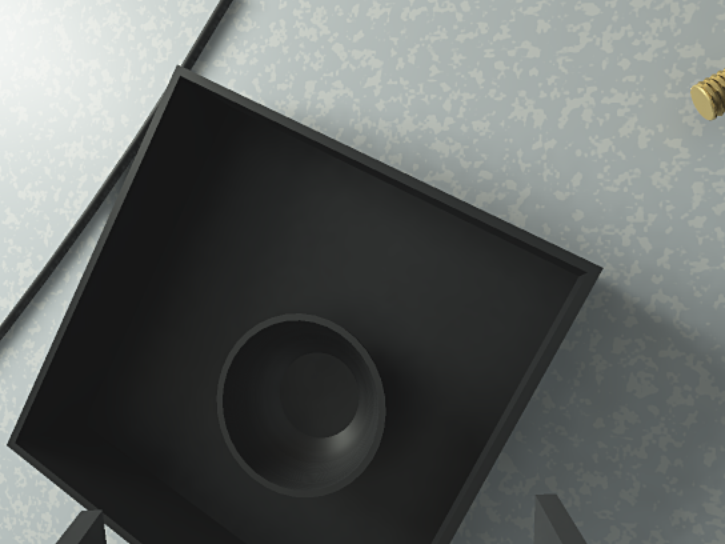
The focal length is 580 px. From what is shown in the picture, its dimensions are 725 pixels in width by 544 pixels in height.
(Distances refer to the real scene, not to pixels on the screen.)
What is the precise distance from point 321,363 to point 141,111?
0.573ft

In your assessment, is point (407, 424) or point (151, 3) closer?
point (407, 424)

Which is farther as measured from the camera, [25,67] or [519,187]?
[25,67]

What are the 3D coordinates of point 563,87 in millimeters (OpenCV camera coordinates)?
(89, -82, 259)

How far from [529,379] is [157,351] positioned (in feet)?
0.649

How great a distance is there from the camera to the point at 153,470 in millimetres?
309

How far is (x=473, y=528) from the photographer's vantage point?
0.863ft

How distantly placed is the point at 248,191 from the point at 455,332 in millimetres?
127

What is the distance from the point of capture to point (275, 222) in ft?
0.965

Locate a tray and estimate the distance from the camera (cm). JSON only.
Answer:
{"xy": [247, 258], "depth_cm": 29.8}

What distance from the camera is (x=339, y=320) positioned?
0.926 feet

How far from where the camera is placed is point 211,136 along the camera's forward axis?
30.1cm

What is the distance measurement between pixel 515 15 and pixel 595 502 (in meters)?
0.219

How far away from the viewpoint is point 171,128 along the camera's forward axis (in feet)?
0.893

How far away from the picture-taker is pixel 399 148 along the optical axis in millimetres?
280

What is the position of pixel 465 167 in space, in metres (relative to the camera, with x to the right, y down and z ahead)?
(0.048, -0.049, 0.270)

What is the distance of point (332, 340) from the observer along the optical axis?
10.69 inches

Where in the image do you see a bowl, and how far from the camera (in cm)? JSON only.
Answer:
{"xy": [301, 406], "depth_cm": 28.2}
